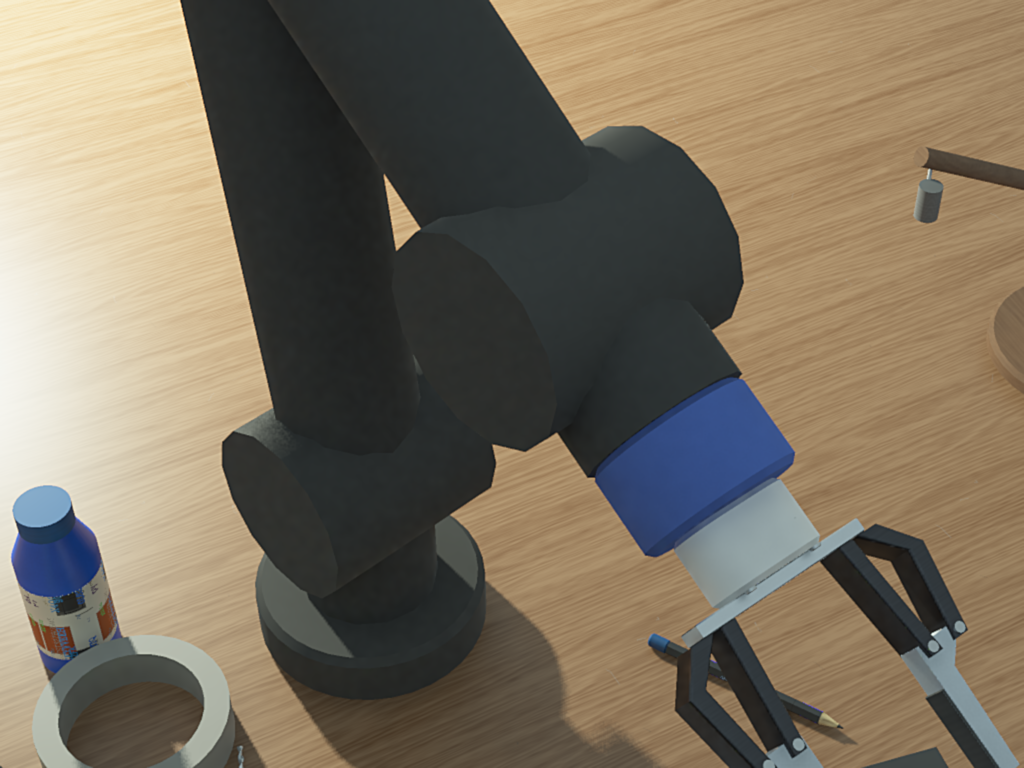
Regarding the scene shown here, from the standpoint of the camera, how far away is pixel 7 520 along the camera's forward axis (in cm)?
104.4

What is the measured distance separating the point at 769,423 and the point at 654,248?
0.081m

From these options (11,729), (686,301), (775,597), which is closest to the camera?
(686,301)

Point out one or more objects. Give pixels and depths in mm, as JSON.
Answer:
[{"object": "bottle", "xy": [60, 577], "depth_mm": 904}]

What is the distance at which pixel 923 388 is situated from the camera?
112.0cm

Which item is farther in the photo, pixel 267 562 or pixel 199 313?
pixel 199 313

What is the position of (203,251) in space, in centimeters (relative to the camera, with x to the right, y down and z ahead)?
(-21.9, -9.4, 123.5)

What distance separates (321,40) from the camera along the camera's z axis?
2.213ft

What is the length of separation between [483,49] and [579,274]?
0.097m

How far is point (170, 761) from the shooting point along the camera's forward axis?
885 millimetres

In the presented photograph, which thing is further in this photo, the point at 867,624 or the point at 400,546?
the point at 867,624

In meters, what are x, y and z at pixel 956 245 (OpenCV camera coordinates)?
(0.314, -0.098, 1.229)

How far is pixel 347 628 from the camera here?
934mm

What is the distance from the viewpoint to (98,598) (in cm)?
93.1

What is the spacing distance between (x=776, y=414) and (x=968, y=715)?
444 mm

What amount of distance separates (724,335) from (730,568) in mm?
511

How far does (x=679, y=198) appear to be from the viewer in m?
0.684

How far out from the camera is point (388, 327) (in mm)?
829
